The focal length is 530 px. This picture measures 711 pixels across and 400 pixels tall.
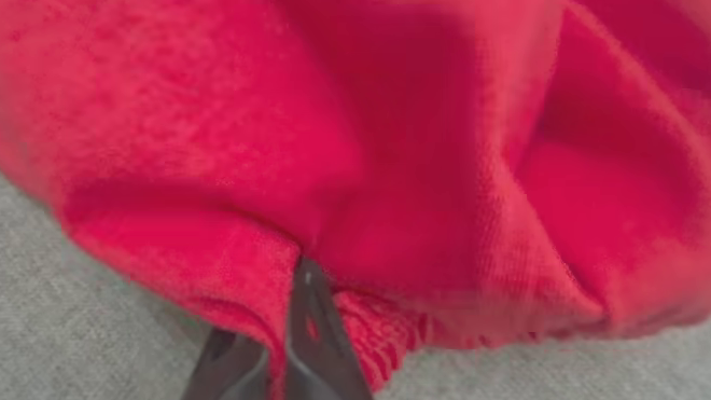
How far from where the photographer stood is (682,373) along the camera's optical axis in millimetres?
120

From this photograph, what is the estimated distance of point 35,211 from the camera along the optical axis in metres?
0.109

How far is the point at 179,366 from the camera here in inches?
3.99

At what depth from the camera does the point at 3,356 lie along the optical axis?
0.097 meters

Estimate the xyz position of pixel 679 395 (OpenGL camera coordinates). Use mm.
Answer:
(66, -40, -118)

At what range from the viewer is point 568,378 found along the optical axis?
114 mm

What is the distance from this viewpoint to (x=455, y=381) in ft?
0.359

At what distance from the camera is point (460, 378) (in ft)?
0.360

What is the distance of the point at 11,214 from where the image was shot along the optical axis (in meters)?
0.108

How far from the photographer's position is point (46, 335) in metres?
0.100
